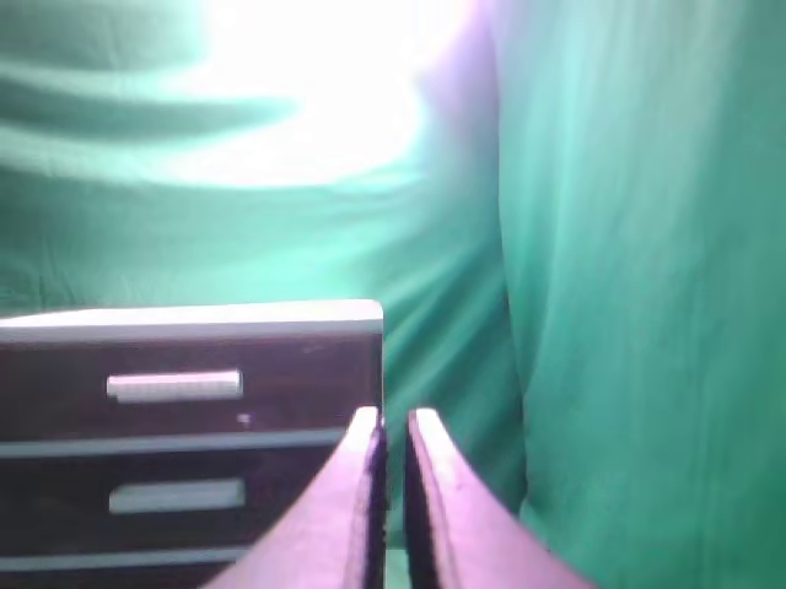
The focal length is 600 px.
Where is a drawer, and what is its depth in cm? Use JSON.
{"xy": [173, 389], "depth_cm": 48.1}
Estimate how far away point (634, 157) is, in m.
0.44
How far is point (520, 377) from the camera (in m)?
0.69
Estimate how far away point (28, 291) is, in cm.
68.7
